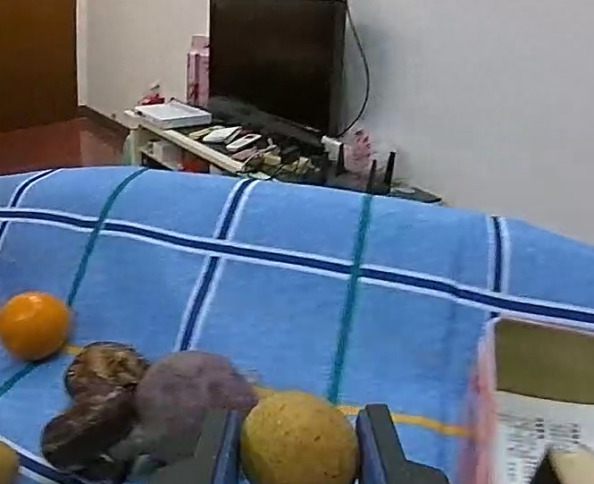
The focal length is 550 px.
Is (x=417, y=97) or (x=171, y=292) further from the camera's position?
(x=417, y=97)

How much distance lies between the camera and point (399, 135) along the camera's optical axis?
1652mm

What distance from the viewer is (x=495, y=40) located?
1316mm

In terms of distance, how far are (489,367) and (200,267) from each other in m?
0.164

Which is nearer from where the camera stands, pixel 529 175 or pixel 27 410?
pixel 27 410

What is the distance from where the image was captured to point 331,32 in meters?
1.598

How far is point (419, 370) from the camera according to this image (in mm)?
267

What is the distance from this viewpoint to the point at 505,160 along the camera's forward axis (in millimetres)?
1375

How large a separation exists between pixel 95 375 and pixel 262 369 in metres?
0.080

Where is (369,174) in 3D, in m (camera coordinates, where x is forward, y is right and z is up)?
(1.541, 0.205, 0.193)

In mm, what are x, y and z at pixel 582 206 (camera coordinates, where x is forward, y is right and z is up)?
(1217, 700, 97)

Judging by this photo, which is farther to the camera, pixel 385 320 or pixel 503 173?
pixel 503 173

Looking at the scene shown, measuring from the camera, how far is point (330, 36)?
1608 millimetres

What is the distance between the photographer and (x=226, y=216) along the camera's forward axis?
0.319 m

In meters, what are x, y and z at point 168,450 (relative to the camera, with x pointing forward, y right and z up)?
(0.188, -0.047, -0.076)

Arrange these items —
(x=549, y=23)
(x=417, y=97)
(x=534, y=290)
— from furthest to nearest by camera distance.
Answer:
1. (x=417, y=97)
2. (x=549, y=23)
3. (x=534, y=290)

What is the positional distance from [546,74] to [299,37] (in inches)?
32.30

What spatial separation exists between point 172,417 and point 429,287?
0.157 meters

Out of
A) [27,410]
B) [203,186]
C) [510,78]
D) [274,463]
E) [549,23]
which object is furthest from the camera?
[510,78]

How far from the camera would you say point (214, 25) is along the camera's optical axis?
2083 millimetres

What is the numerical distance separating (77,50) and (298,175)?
327.1 cm

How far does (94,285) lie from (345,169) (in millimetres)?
1323

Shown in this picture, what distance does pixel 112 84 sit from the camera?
11.645 feet
